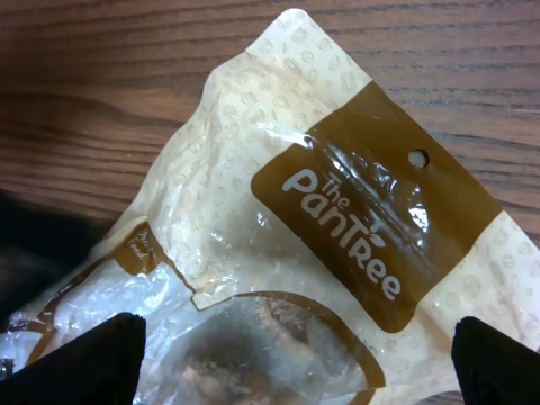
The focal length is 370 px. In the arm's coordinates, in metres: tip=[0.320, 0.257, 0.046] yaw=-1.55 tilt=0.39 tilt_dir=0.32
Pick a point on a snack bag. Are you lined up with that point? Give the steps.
Snack bag: pixel (307, 246)
Going straight down, the gripper lands at: (314, 285)
Offset right in the image ≈ -0.003 m
Offset up in the image ≈ 0.015 m
Image right, in the arm's axes = (cos(yaw), sin(yaw)) = (cos(-1.55), sin(-1.55)) = (0.021, -1.000)
Image up, in the arm's axes = (-sin(yaw), cos(yaw)) = (1.000, 0.021)
Move = offset right × image right + offset up × image up = -0.003 × (0.021, -1.000) + 0.015 × (1.000, 0.021) = (0.015, 0.003) m
Goal = tip + move = (0.320, 0.257) + (0.015, 0.003) = (0.335, 0.260) m
Length of the move = √(0.015² + 0.003²) = 0.015 m
Lined up (within 0.02 m)? 0.015 < 0.02, so yes
